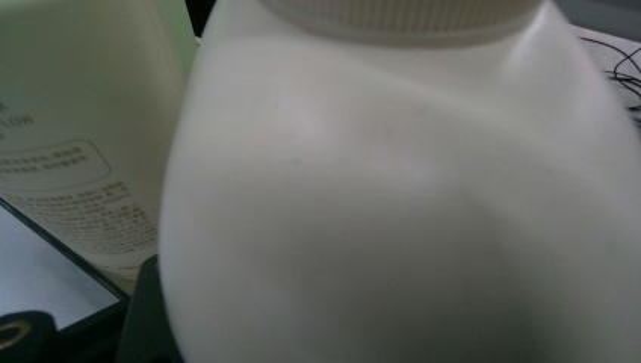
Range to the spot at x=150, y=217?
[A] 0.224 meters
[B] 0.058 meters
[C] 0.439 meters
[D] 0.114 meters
[D]
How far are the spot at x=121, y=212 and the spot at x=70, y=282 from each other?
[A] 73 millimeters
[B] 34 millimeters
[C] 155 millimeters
[C]
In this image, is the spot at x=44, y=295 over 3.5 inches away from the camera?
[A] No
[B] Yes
[B]
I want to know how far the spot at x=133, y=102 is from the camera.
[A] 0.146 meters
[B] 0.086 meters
[B]
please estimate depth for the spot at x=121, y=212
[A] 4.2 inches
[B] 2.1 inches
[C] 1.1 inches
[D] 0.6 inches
[A]
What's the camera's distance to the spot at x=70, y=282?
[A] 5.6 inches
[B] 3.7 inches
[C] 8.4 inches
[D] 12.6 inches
[C]
